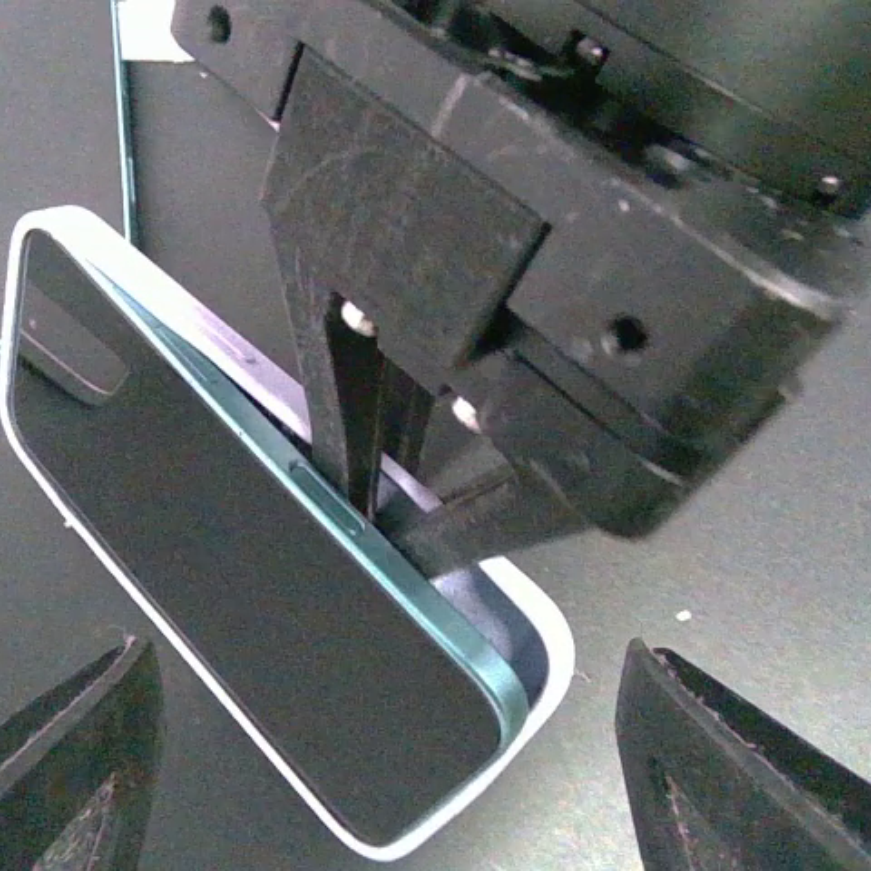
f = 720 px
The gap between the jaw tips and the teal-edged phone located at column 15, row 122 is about 228 millimetres.
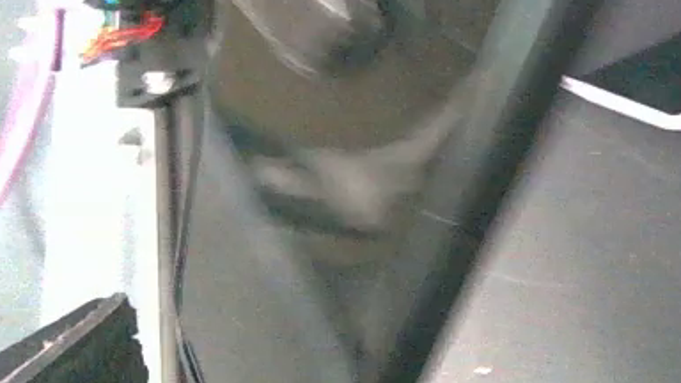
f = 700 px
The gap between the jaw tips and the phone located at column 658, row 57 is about 293 millimetres.
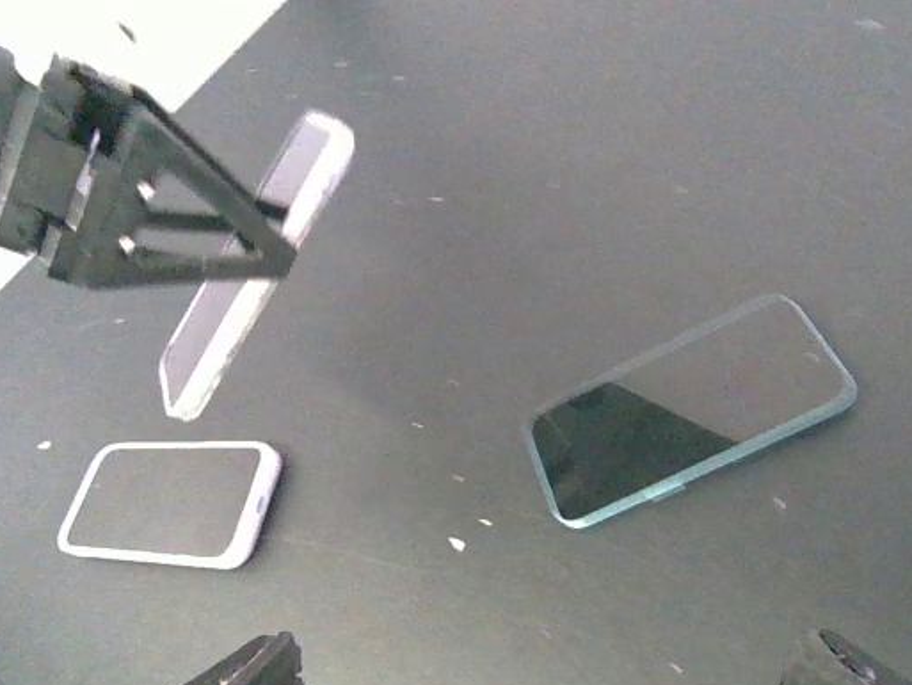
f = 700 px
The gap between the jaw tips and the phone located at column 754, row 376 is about 264 millimetres.
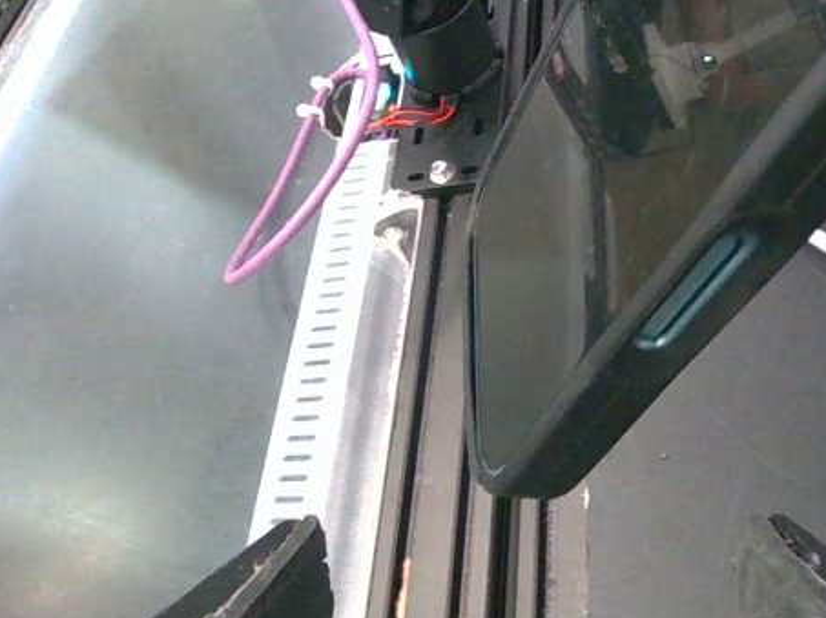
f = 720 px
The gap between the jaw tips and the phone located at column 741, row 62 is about 66 millimetres.
